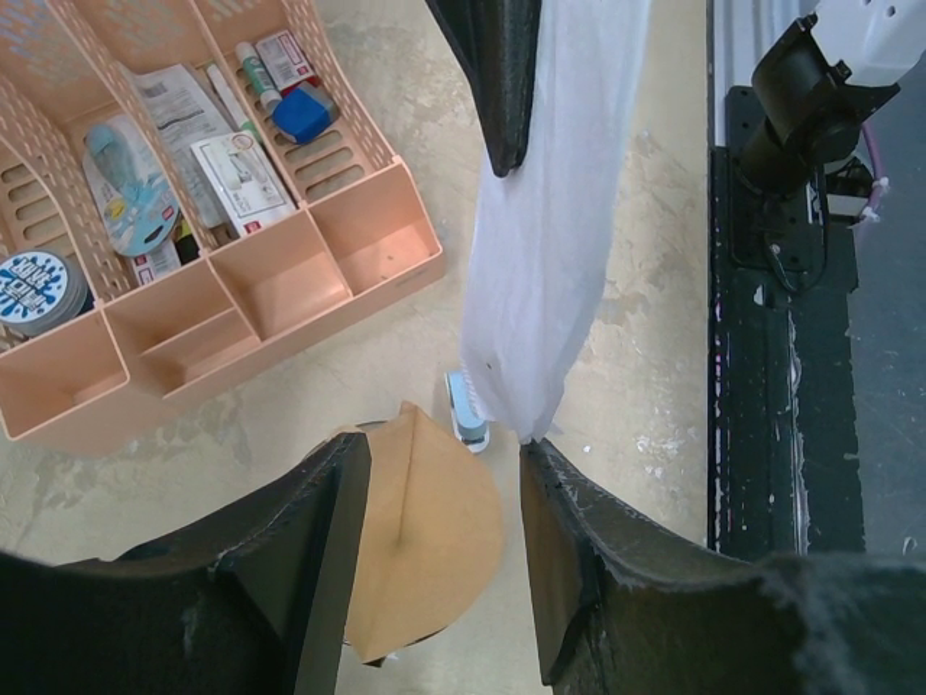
Say whether the organiser near x=162, y=346 is left of the gripper.
[1] No
[2] Yes
Answer: 2
How far in front of the tool tip does the organiser near x=162, y=346 sit along the gripper's pointing direction, ignoring sideways offset?
[1] 5.3 centimeters
[2] 20.4 centimeters
[3] 10.4 centimeters
[4] 2.7 centimeters
Answer: 2
